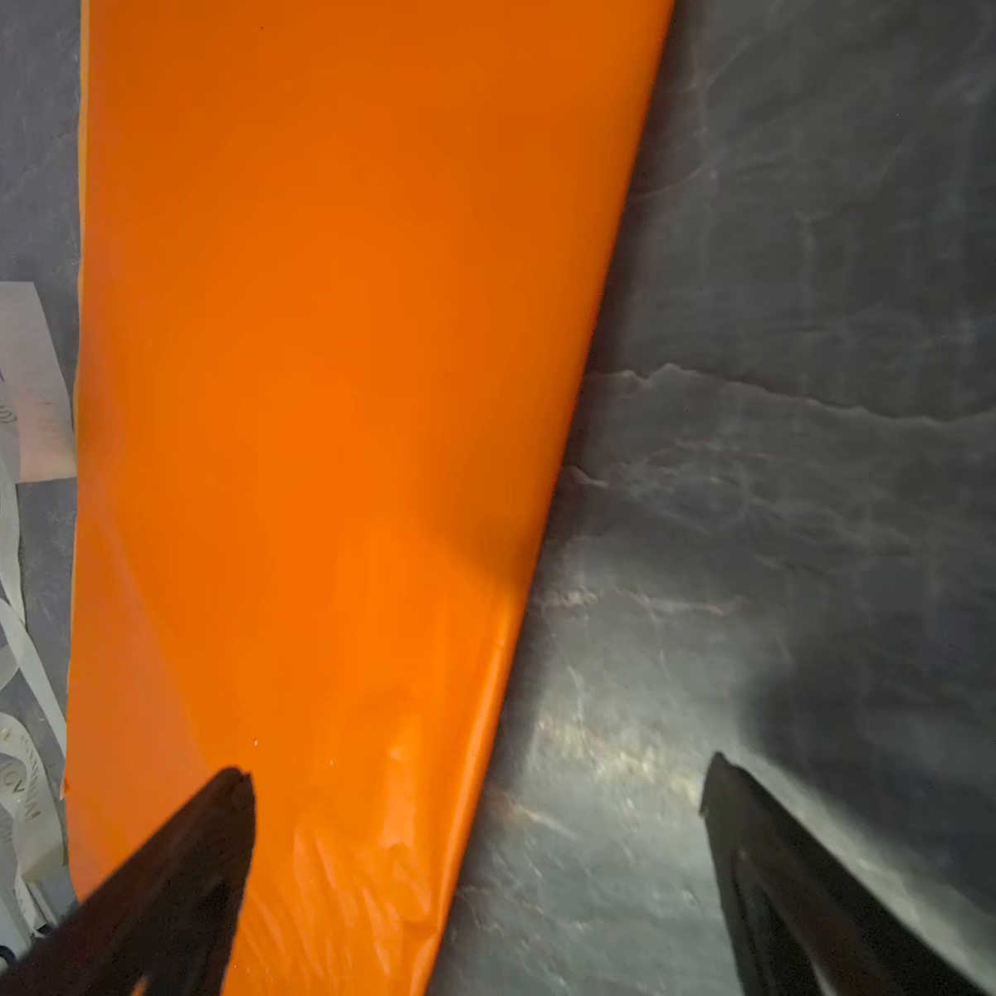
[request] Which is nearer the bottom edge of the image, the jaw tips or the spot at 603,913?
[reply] the spot at 603,913
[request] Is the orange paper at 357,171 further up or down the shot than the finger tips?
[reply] up
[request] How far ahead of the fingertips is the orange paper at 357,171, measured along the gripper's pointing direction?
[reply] 10.0 centimetres
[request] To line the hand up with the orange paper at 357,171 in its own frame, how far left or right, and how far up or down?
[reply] left: 2.9 centimetres, then up: 8.9 centimetres
